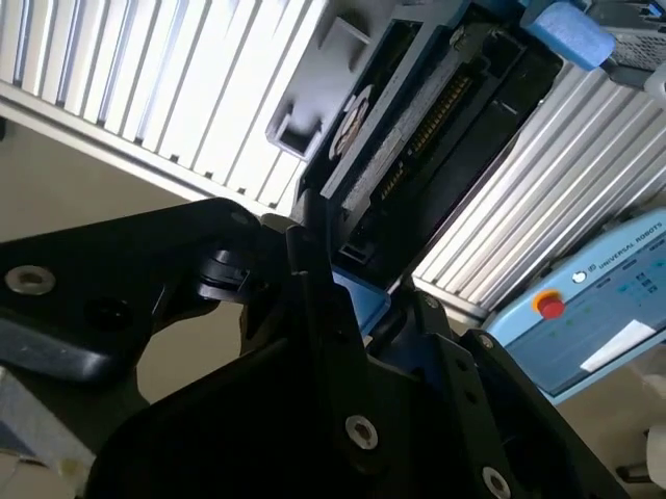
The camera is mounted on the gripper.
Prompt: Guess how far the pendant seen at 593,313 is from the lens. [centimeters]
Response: It's about 54.8 centimeters away.

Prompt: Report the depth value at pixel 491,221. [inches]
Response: I'd say 19.9 inches.

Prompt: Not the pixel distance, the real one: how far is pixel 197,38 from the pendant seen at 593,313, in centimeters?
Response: Roughly 58.2 centimeters.

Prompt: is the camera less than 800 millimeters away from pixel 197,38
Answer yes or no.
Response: yes

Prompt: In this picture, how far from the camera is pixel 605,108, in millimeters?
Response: Around 436 millimeters.

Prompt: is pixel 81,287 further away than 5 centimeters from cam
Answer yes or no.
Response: yes

